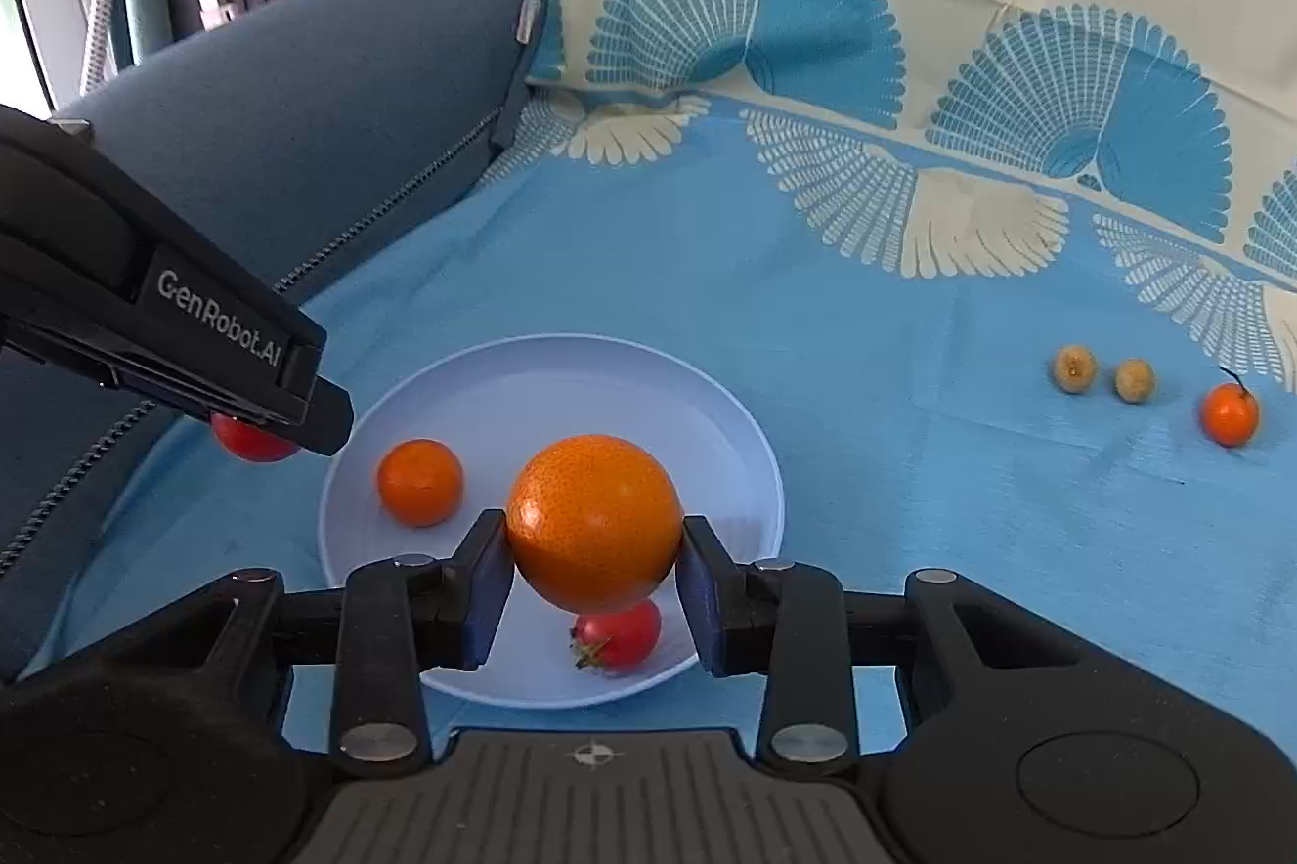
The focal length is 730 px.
width of the orange located at (595, 513) in scene = 3.1 centimeters
the round pale-blue plastic plate located at (497, 403) / the orange located at (595, 513) distance = 23.6 centimeters
depth reading for the round pale-blue plastic plate = 35.3 centimeters
